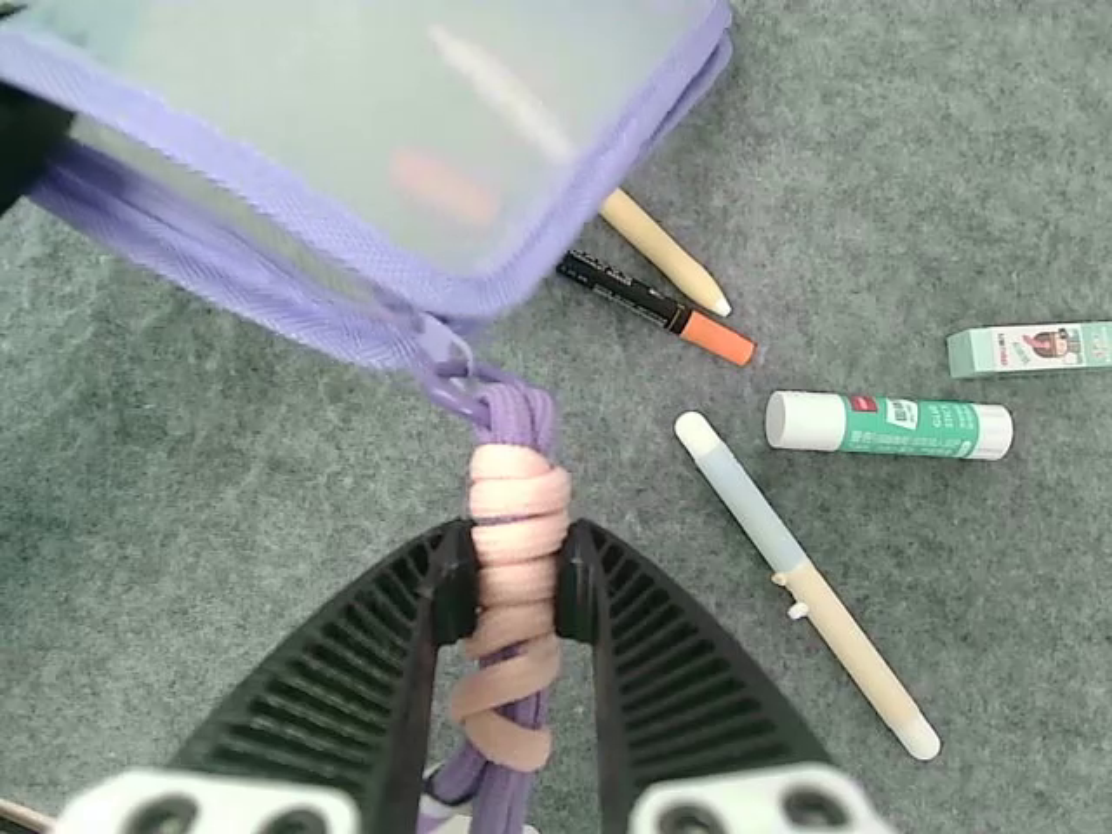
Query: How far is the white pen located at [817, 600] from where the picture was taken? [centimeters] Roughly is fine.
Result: 26 centimeters
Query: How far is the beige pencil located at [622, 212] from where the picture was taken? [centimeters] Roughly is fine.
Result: 27 centimeters
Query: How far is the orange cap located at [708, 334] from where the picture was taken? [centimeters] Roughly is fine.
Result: 27 centimeters
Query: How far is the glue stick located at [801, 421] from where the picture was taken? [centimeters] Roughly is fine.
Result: 26 centimeters
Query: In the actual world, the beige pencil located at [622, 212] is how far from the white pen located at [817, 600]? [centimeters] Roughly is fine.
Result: 15 centimeters
